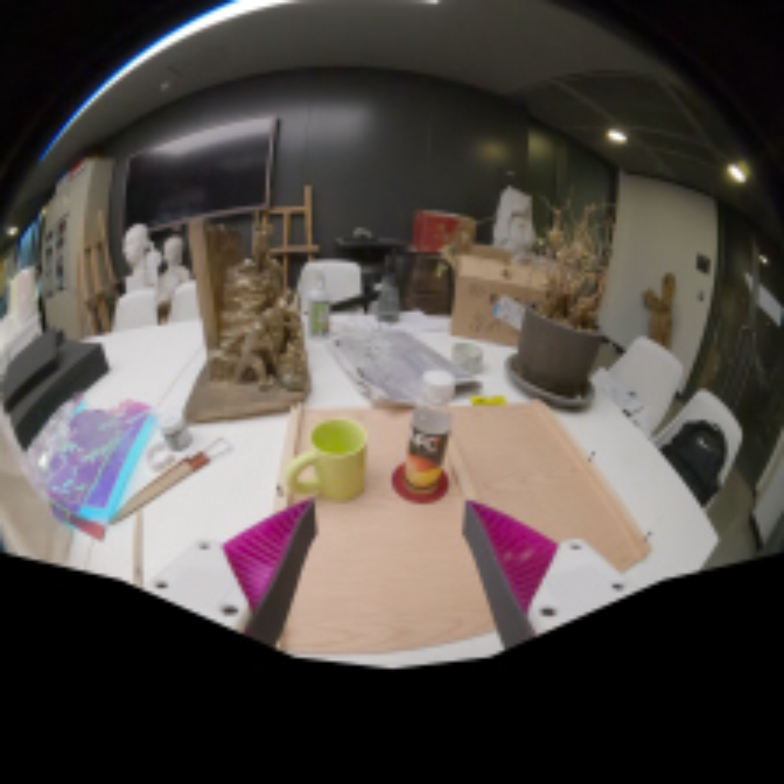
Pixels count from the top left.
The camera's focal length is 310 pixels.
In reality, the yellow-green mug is 91 millimeters wide.
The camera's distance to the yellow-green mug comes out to 387 millimeters.
